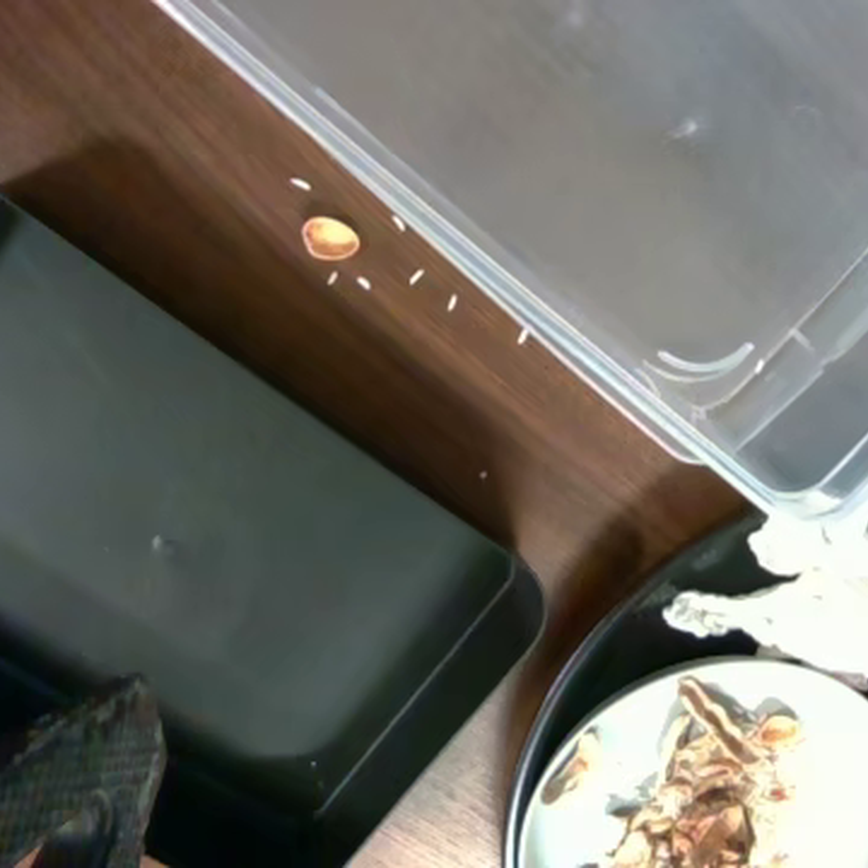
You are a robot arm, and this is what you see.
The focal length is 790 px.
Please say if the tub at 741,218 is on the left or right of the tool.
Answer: right
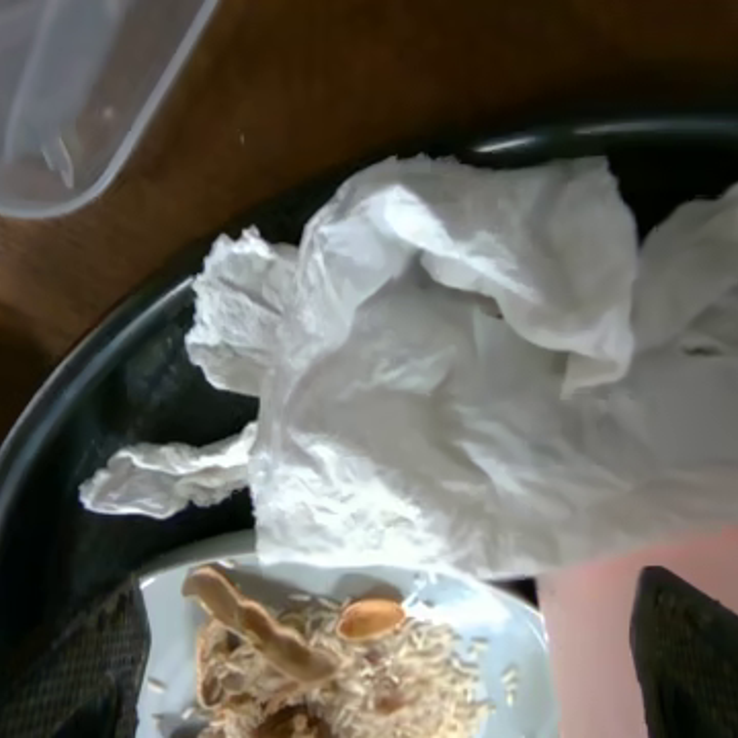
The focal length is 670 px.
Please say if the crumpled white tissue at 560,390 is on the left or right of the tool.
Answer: right
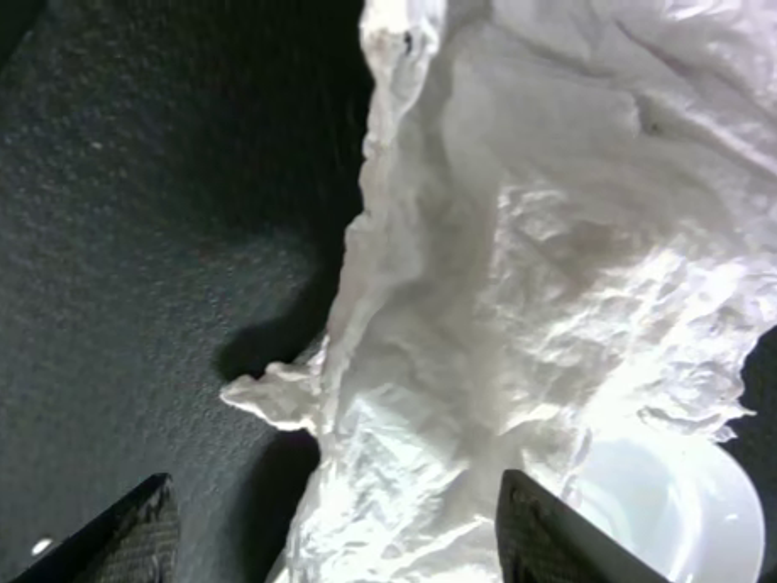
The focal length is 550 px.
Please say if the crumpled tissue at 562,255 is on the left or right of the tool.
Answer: right
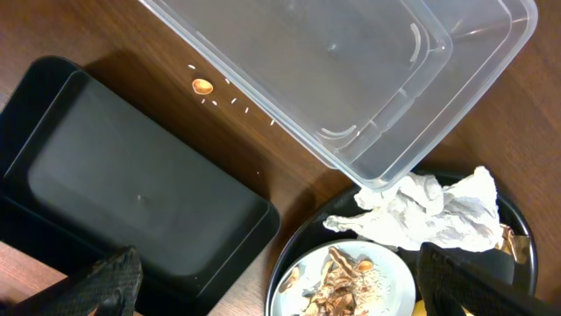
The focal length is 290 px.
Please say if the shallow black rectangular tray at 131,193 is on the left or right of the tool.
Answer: left
